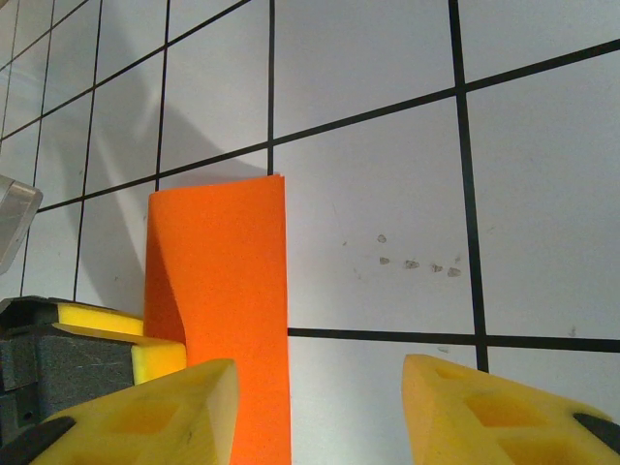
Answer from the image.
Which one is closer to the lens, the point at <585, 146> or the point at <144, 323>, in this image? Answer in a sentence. Comparing the point at <585, 146> with the point at <144, 323>, the nearer to the camera is the point at <585, 146>.
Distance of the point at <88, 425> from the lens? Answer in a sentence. The photo places the point at <88, 425> at a depth of 6.3 centimeters.
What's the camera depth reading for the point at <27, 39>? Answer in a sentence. Seen from the camera, the point at <27, 39> lies at a depth of 43.7 centimeters.
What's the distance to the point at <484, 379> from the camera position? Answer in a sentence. The point at <484, 379> sits 7.5 centimeters from the camera.
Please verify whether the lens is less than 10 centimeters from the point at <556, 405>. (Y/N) Y
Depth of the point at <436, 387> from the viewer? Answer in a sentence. The distance from the camera to the point at <436, 387> comes out to 7.2 centimeters.
